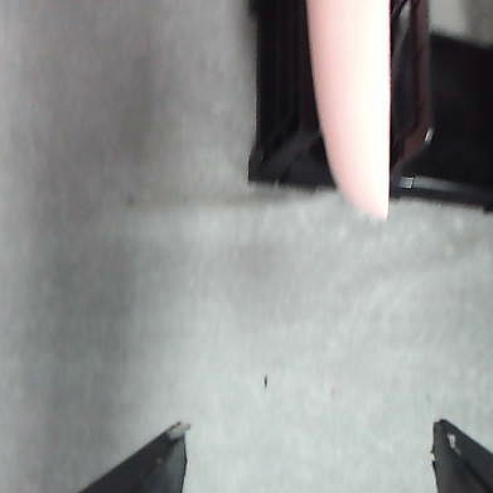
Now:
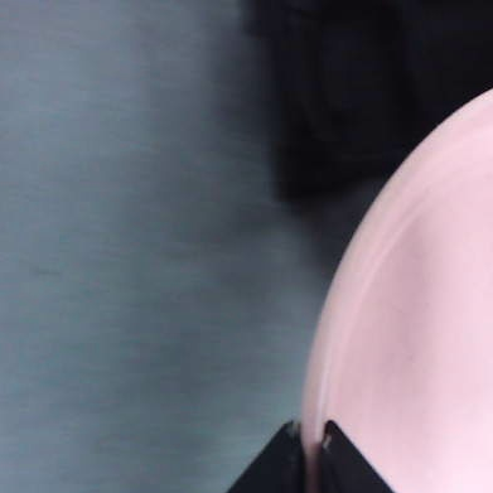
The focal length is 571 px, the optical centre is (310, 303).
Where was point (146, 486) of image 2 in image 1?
[39, 445]
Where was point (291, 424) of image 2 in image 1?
on the gripper
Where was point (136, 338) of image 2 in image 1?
[69, 277]
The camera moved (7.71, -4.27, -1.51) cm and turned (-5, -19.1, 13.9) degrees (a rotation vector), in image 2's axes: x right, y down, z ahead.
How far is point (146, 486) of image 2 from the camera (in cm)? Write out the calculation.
Match in image 1: (39, 445)
Lens distortion: small
Corrected for the turn = (39, 445) rotated by (5, 19.1, -13.9) degrees = (279, 417)
Disparity in x = 279 - 146 = 133 px
Pixels from centre = 279 - 310 = -31 px
Depth = (focal length * move right - pixels from centre * move ahead) / disparity = (571 * 7.71 - (-31) * (-1.51)) / 133 = (4402.41 - 46.81) / 133 = 4355.6 / 133 = 32.7 cm
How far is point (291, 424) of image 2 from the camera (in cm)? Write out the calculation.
Match in image 1: it moves with the camera, so can't triangulate
Estimated depth ~ 12.2 cm
